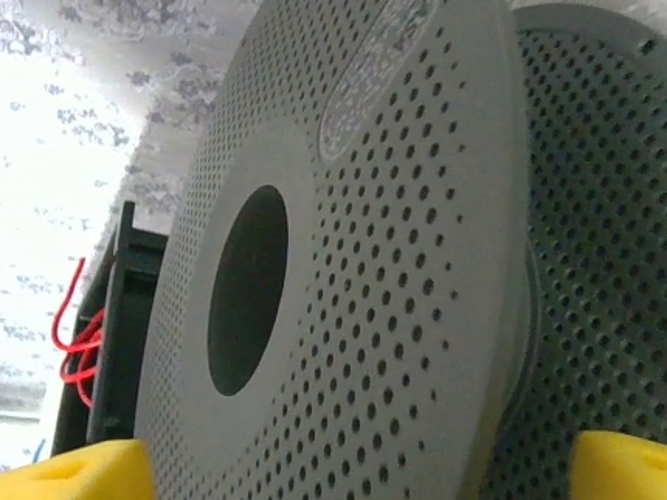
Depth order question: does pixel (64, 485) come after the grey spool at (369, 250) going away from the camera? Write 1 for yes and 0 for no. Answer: 0
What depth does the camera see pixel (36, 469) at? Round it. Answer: 8 cm.
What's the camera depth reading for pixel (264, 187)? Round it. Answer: 16 cm.
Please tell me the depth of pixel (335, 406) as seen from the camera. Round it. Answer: 10 cm.
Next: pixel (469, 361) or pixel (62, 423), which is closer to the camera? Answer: Pixel (469, 361).
